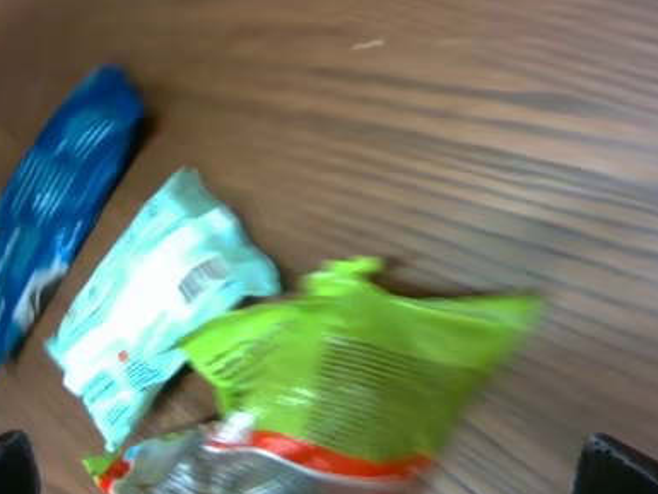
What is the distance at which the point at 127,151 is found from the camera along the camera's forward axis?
0.942ft

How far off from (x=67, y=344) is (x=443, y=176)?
20.0 centimetres

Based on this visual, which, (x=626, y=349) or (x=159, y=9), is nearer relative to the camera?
(x=626, y=349)

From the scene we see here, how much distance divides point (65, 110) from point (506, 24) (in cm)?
21.5

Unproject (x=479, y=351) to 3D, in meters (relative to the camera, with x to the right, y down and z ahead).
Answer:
(0.053, 0.037, 0.197)

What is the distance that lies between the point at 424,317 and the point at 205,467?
0.311ft

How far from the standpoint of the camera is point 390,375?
0.194 m

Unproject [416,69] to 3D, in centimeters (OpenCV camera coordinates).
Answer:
(3.6, -7.4, 23.6)

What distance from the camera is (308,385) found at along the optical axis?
192mm

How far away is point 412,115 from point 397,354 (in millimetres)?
102

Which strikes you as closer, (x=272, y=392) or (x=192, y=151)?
(x=272, y=392)

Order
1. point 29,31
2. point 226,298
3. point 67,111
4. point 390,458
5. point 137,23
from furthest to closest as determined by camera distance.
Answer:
point 29,31 → point 137,23 → point 67,111 → point 226,298 → point 390,458

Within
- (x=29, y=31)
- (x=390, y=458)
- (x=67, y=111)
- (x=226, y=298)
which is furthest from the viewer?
(x=29, y=31)

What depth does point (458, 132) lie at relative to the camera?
0.228m

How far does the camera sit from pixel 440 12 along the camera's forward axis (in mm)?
233

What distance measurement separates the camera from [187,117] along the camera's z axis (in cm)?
28.6

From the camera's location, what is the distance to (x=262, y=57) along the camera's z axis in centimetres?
26.8

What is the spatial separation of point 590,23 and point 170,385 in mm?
248

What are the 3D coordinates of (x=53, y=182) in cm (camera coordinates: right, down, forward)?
(-14.4, -3.4, 28.2)

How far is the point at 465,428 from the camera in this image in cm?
22.2

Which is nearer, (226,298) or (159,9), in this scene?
(226,298)

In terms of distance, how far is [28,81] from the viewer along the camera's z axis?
33.9 centimetres

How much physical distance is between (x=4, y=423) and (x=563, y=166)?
35.0cm
